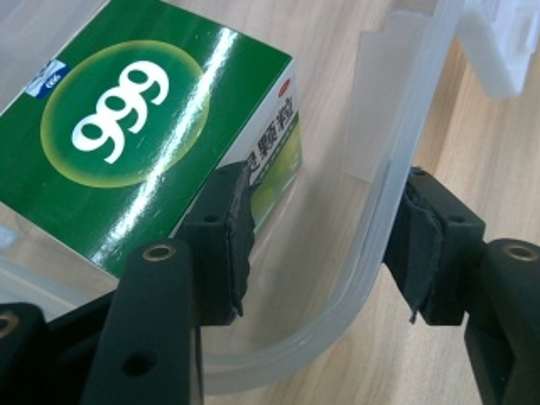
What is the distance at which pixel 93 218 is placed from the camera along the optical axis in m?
0.106

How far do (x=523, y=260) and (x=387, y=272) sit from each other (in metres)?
0.102

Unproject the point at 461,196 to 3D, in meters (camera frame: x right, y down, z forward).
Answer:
(0.094, -0.003, 0.173)

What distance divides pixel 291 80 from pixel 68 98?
0.238ft

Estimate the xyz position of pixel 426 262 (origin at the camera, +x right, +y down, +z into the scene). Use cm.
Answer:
(3.5, 1.3, 8.0)

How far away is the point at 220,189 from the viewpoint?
0.089 m

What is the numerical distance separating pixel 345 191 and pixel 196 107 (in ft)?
0.308

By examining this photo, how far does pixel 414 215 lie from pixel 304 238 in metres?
0.095

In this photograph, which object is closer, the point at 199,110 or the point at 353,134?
the point at 199,110

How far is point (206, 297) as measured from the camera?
0.268ft

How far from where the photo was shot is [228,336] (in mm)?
165

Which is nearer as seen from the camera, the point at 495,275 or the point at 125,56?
the point at 495,275

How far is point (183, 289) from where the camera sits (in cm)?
6.5

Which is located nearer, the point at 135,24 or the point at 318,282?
the point at 135,24

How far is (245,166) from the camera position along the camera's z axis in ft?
0.366

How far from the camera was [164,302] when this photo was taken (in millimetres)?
62

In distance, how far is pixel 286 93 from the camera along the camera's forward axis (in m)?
0.125

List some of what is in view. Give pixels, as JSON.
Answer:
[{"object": "box", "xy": [373, 245]}]
